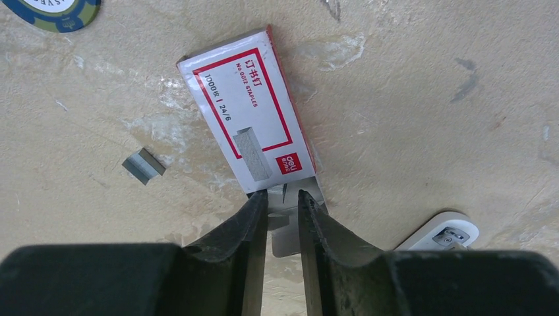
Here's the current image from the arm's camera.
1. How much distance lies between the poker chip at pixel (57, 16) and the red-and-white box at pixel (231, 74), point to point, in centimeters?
The distance is about 7.1 cm.
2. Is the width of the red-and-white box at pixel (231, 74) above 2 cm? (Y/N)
Y.
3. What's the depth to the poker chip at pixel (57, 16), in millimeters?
108 mm, roughly.
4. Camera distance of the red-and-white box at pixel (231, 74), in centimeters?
I'd say 10.9 cm.
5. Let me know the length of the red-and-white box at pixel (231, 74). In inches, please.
Estimated 2.7 in.
